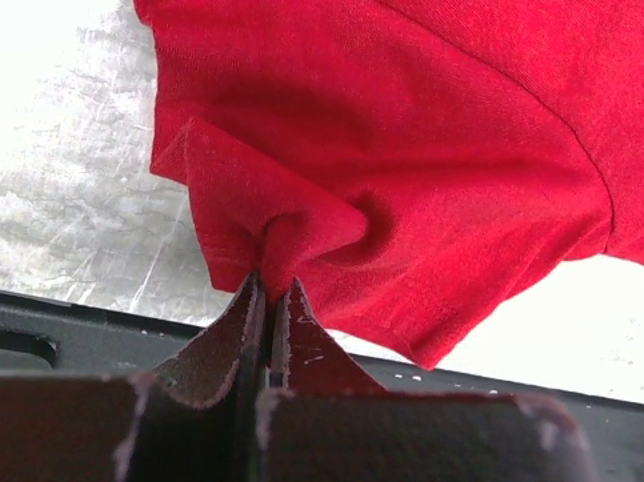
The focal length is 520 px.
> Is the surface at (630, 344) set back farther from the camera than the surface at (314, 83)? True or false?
true
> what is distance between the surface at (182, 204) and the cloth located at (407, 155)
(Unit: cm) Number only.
7.9
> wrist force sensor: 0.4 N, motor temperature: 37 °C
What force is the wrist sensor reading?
0.4 N
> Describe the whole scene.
A piece of red fabric with a visible seam is spread over a pale, scuffed surface. A dark gripper at the bottom of the view is holding a bunched-up part of it. A dark strip runs along the edge of the pale surface near the gripper.
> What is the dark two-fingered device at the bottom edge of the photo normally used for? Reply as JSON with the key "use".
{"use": "gripping and holding objects"}
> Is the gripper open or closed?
Closed, pinching fabric
